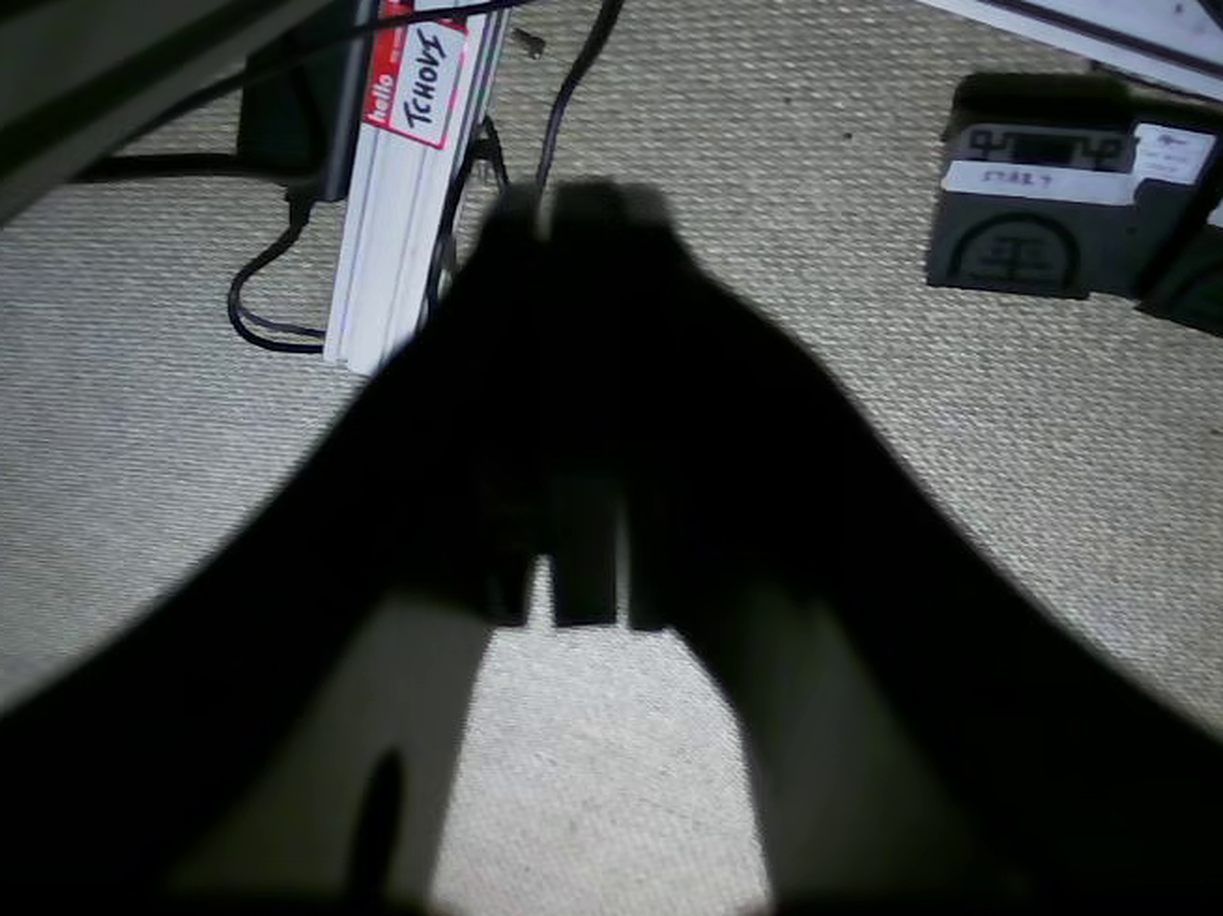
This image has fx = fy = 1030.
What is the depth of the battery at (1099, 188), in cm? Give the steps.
Physical size ≈ 13.1 cm
Edge pixels: (944, 173), (1192, 198)
Size in pixels = √((1192 − 944)² + (198 − 173)²) = 249 px
Distance from the camera = focal length × physical size ÷ size in pixels = 1030 × 13.1 ÷ 249 = 54.2 cm
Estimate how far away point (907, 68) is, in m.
0.629
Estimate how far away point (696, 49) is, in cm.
64.5
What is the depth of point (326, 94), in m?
0.563
